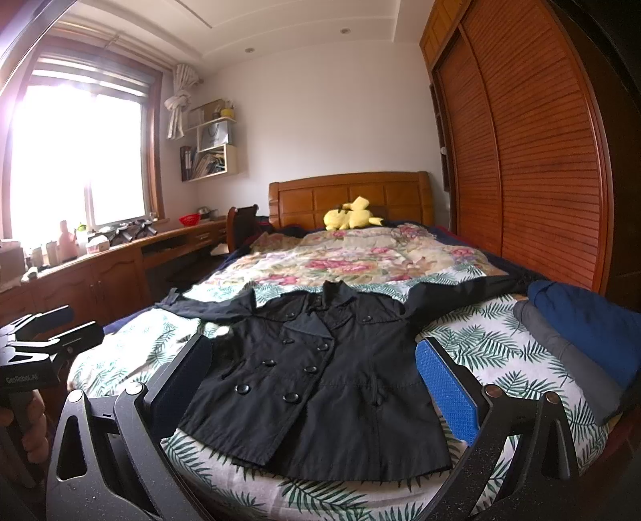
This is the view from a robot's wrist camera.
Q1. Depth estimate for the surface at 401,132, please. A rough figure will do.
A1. Maybe 1951 mm.

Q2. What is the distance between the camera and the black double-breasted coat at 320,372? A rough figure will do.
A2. Around 441 mm.

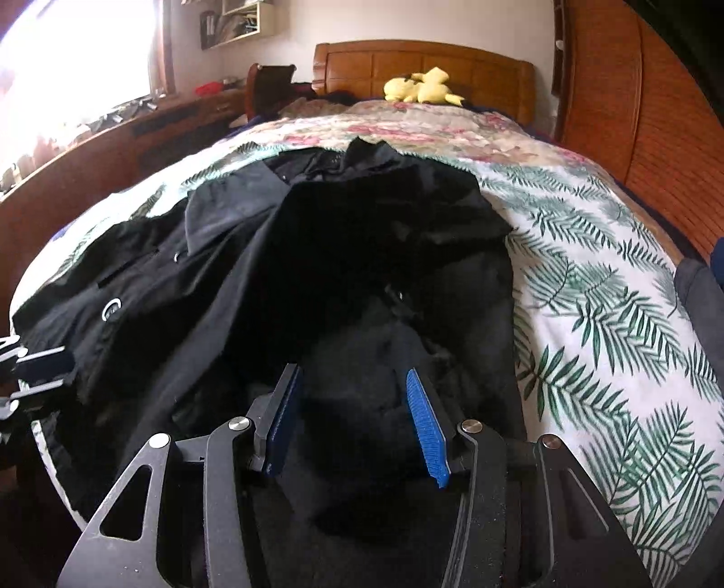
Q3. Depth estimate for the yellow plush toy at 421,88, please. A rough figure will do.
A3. Maybe 1246 mm.

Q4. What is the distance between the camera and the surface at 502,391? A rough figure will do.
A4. Around 133 mm.

